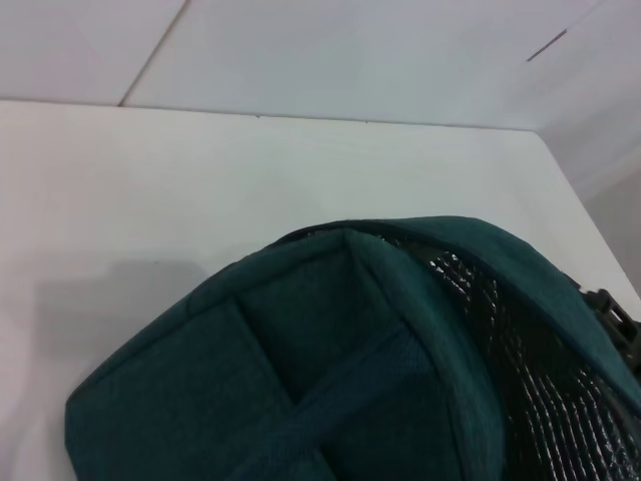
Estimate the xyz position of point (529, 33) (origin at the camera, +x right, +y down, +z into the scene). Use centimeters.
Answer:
(18.6, -18.2, 53.3)

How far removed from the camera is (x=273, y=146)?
46.1 centimetres

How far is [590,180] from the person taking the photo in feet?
4.46

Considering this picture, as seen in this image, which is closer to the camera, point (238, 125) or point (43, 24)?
point (43, 24)

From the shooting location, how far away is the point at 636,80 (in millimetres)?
804

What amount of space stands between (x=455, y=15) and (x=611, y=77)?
39.1 centimetres

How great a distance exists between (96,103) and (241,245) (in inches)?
4.80

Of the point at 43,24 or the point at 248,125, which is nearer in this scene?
the point at 43,24

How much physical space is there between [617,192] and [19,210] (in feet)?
5.40

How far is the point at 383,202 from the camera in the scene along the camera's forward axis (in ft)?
1.70

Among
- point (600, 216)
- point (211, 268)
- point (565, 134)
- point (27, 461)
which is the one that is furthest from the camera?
point (600, 216)

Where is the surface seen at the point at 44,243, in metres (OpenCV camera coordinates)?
(-0.136, 0.000, 0.310)

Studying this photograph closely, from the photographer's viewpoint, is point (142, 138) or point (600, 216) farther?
point (600, 216)

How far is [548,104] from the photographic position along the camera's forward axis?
73.9 centimetres

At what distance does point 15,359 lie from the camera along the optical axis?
10.82 inches

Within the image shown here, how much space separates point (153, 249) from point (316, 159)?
0.18 metres

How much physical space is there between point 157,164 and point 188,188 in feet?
0.08

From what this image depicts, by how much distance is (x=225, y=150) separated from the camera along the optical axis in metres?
0.42

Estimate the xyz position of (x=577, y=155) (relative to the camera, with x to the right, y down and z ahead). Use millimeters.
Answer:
(455, -152, 1065)

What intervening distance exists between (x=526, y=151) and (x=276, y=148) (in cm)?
42.3

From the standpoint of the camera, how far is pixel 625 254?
166.1 cm

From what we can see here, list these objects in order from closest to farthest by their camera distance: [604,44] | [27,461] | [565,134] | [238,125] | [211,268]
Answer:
[27,461]
[211,268]
[238,125]
[604,44]
[565,134]

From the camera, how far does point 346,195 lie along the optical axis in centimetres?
48.9
